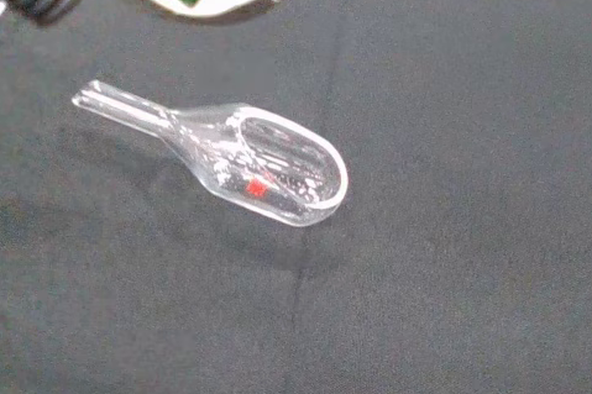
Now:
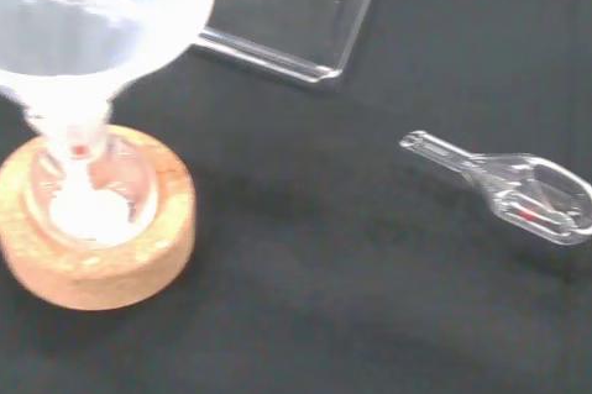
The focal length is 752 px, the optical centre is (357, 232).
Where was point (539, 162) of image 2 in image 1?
[260, 116]
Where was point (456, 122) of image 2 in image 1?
[169, 76]
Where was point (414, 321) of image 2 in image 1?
[59, 344]
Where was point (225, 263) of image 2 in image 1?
out of view
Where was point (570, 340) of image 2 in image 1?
[296, 352]
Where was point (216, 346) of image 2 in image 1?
out of view
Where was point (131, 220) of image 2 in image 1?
out of view
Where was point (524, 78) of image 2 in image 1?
[271, 24]
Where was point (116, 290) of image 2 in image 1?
out of view
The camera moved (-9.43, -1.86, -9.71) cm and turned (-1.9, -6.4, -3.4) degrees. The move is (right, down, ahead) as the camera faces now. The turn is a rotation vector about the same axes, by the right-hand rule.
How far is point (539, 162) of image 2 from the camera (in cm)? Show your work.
Match in image 1: (260, 116)
Lens distortion: small
With the camera's turn undone = (260, 116) rotated by (1.9, 6.4, 3.4) degrees = (352, 88)
Parallax in x = 352 - 539 = -187 px
Pixels from centre = 352 - 357 = -5 px
Depth = (focal length * move right - pixels from centre * move ahead) / parallax = (752 * (-9.43) - (-5) * (-9.71)) / (-187) = (-7091.36 - 48.55) / (-187) = -7139.91 / (-187) = 38.2 cm
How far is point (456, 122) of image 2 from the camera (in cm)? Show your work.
Match in image 1: (169, 76)
Lens distortion: small
With the camera's turn undone = (169, 76) rotated by (1.9, 6.4, 3.4) degrees = (265, 45)
Parallax in x = 265 - 456 = -191 px
Pixels from centre = 265 - 357 = -92 px
Depth = (focal length * move right - pixels from centre * move ahead) / parallax = (752 * (-9.43) - (-92) * (-9.71)) / (-191) = (-7091.36 - 893.32) / (-191) = -7984.68 / (-191) = 41.8 cm
